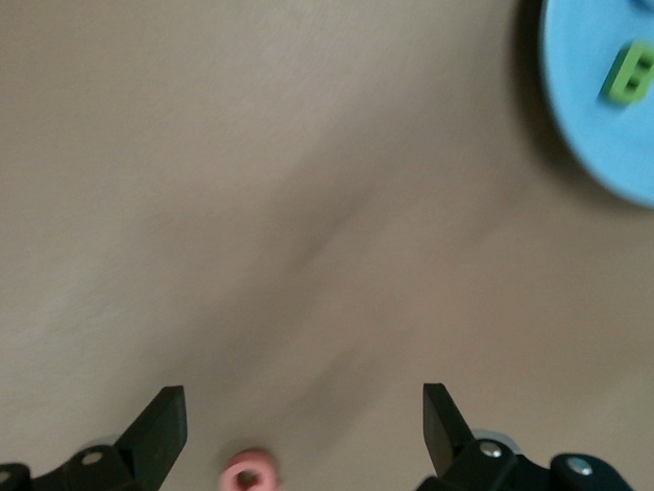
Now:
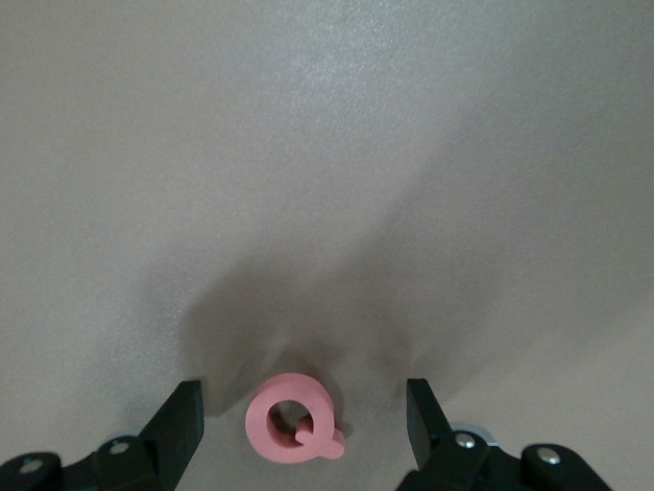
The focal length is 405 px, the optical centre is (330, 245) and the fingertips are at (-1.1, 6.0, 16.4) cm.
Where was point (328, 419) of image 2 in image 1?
[272, 477]
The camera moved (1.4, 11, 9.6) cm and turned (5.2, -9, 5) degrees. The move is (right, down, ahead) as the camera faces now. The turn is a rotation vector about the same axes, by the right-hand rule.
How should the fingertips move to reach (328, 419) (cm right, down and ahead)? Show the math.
In image 1: (272, 477)
Lens distortion: small
With the camera's turn undone = (272, 477) rotated by (-5.2, 9, -5) degrees = (358, 529)
Parallax in y = 529 - 419 = 110 px
Pixels from centre = 529 - 245 = 284 px
Depth = (focal length * move down - pixels from centre * move ahead) / parallax = (405 * 11 - 284 * 9.6) / 110 = (4455 - 2726.4) / 110 = 1728.6 / 110 = 15.7 cm
Right of the camera = (x - centre x) * depth / focal length = (328 - 330) * 15.7 / 405 = -0.1 cm
Down from the camera = (y - centre y) * depth / focal length = (419 - 245) * 15.7 / 405 = 6.7 cm
Offset = (right, down, depth) - fingertips = (-0.1, 6.7, 15.7) - (-1.1, 6.0, 16.4) = (1.0, 0.7, -0.7) cm
Is that point where the fingertips would close? yes
